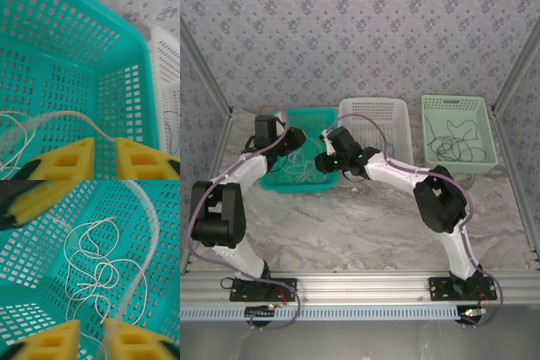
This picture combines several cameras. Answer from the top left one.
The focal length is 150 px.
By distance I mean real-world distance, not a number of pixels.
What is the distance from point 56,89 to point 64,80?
0.069 ft

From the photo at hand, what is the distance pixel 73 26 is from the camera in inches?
7.86

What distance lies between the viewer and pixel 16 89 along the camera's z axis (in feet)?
0.668

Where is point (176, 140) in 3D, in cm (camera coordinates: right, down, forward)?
(22.9, 13.6, 37.2)

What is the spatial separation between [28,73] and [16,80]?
19mm

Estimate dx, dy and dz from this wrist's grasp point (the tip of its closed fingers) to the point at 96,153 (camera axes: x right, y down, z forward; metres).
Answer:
(0.001, 0.066, 0.141)

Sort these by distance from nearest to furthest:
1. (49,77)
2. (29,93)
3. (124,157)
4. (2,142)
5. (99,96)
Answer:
1. (124,157)
2. (2,142)
3. (29,93)
4. (49,77)
5. (99,96)

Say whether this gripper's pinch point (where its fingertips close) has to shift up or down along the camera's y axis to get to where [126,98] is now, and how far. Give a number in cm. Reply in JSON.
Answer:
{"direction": "up", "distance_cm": 2.2}

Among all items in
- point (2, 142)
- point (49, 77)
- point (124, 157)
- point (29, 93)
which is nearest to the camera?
point (124, 157)

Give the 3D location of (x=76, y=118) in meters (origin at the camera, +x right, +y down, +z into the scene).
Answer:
(-0.021, 0.046, 0.238)

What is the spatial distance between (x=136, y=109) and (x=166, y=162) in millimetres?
147

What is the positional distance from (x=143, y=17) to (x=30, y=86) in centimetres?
31.0

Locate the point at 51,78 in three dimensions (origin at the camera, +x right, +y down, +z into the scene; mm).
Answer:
(-59, -18, 234)

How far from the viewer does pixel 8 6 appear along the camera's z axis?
17.3 cm

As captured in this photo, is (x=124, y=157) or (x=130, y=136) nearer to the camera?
(x=124, y=157)

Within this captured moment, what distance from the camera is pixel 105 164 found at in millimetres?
216

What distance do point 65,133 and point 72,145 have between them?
14.8 cm

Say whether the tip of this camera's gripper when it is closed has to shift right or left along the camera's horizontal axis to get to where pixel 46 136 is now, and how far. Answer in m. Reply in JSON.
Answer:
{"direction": "left", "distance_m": 0.068}

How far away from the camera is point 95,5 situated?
0.588 feet

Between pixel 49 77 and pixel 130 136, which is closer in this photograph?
pixel 130 136

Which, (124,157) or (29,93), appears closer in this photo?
(124,157)

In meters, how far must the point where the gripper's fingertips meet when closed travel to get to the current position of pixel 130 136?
0.120

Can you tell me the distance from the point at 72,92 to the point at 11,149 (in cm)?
11.4

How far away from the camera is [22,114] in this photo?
19.6cm

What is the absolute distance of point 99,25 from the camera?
0.199m

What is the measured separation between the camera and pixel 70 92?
0.245 meters

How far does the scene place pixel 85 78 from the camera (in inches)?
10.58
